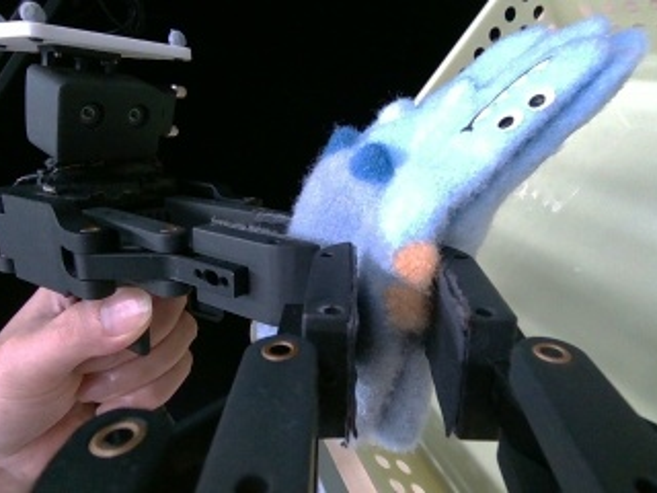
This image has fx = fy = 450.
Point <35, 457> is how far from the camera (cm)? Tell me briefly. The camera sees point <35, 457> at a depth of 18.1 cm.
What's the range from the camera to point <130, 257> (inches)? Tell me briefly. The depth of point <130, 257> is 5.1 in.
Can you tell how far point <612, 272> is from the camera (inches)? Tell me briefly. Measured from the camera, point <612, 272> is 8.5 in away.
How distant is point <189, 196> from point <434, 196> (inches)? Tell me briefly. The estimated distance from point <189, 196> to point <434, 196> is 5.5 in.
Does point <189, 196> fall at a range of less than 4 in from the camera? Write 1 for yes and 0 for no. 0
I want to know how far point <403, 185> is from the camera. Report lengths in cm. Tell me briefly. Point <403, 185> has a depth from the camera of 9.7 cm.
